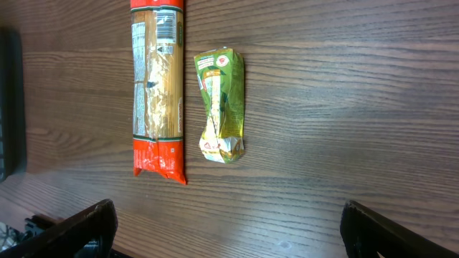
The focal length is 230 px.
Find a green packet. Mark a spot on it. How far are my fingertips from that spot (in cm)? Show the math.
Where the fingertips would meet: pixel (226, 213), depth ~ 9.5 cm
Green packet: pixel (219, 63), depth ~ 27.4 cm
Forward = object depth - fingertip depth = 27.4 - 9.5 = 17.9 cm
Right of the fingertips ~ -1.0 cm
Down from the fingertips ~ -11.1 cm
Distance = sqrt(forward**2 + right**2 + down**2) = sqrt(17.9**2 + (-1.0)**2 + (-11.1)**2) = 21.1 cm
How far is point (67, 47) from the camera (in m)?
0.447
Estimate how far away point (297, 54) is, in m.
0.280
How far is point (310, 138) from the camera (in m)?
0.281
